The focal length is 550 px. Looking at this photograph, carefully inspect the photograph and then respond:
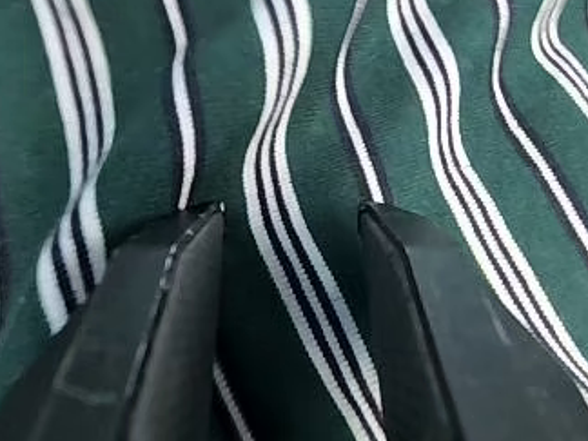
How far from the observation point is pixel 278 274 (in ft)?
0.328

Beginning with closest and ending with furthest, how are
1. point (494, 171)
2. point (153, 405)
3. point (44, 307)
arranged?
point (153, 405), point (44, 307), point (494, 171)

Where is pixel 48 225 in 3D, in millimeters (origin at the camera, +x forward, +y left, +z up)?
(90, 41, -1)

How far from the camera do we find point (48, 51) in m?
0.098

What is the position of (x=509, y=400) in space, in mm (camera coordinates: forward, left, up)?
(59, -22, -19)

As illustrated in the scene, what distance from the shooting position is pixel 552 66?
0.132m

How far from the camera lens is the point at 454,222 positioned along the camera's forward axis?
0.113 metres

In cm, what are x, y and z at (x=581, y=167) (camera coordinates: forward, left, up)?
(12.3, -6.3, 1.2)

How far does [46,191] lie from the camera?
9.2cm

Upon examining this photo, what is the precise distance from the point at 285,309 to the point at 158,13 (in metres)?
0.062

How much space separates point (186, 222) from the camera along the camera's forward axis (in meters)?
0.085

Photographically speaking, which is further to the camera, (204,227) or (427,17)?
(427,17)

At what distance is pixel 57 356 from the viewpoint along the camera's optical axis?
0.060 metres

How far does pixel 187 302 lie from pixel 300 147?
4.4cm

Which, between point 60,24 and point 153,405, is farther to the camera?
point 60,24

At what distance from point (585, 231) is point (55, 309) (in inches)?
4.11

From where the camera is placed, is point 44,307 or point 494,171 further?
point 494,171

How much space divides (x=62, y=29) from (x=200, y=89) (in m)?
0.028

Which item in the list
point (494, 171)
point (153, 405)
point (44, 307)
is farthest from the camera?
point (494, 171)

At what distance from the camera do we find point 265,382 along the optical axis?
0.095 m

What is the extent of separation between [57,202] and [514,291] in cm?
8.8

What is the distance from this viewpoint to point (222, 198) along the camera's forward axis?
10.0cm

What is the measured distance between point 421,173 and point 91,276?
0.067 metres
